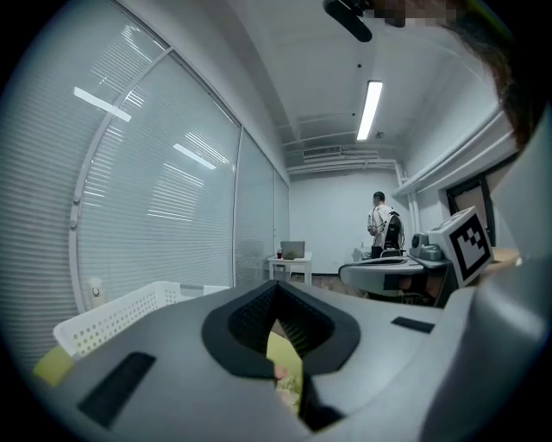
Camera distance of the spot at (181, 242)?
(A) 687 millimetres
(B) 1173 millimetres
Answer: (A) 687 millimetres
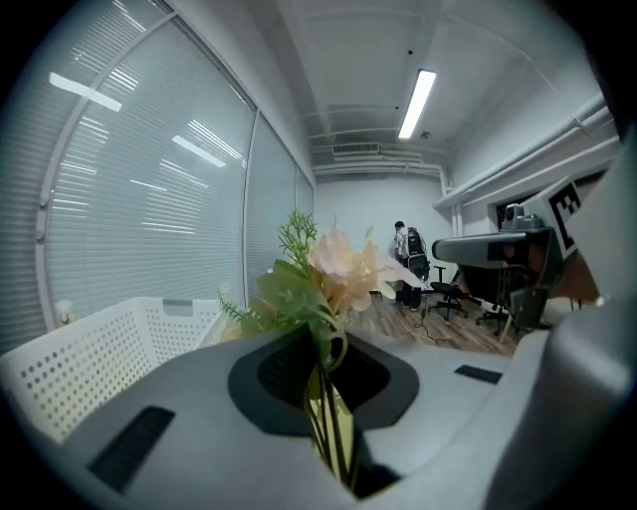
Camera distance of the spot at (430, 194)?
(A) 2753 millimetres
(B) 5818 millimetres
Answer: (A) 2753 millimetres
